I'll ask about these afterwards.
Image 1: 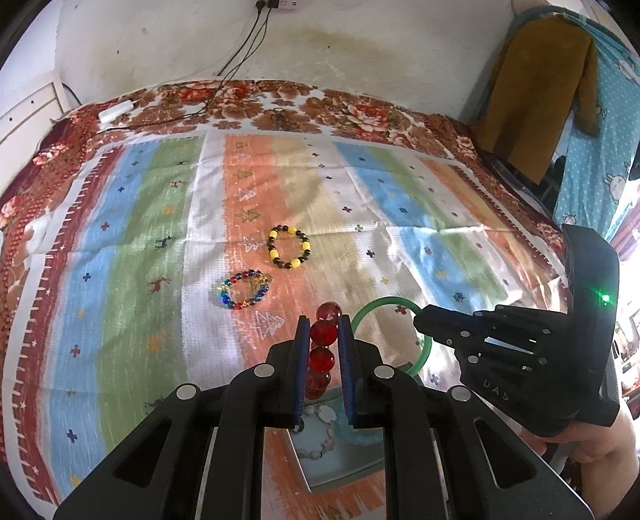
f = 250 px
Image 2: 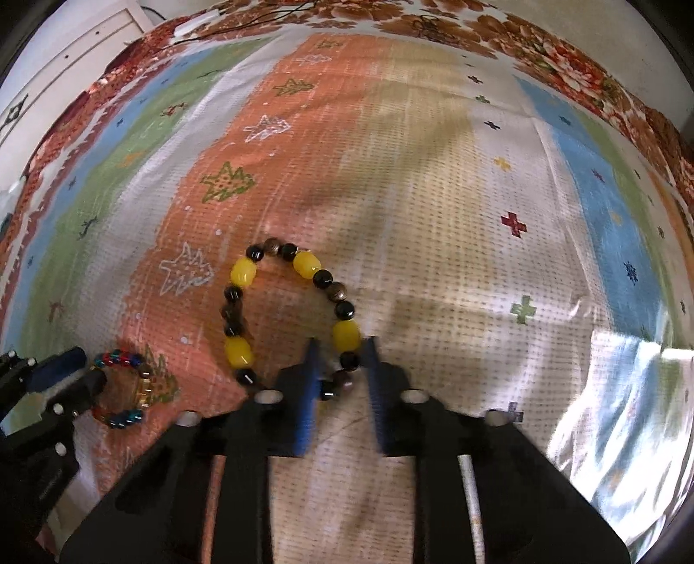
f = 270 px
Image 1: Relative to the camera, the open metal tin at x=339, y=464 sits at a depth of 198 millimeters.
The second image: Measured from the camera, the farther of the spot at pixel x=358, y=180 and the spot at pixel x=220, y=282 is the spot at pixel x=358, y=180.
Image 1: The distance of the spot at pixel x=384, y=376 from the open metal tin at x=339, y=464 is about 217 millimeters.
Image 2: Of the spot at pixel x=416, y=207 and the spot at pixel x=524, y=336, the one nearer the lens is the spot at pixel x=524, y=336.
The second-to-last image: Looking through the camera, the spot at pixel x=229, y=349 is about 262 millimeters away.
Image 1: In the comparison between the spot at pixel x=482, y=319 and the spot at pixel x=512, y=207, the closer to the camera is the spot at pixel x=482, y=319.
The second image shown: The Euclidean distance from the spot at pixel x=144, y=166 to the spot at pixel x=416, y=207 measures 230 millimeters.
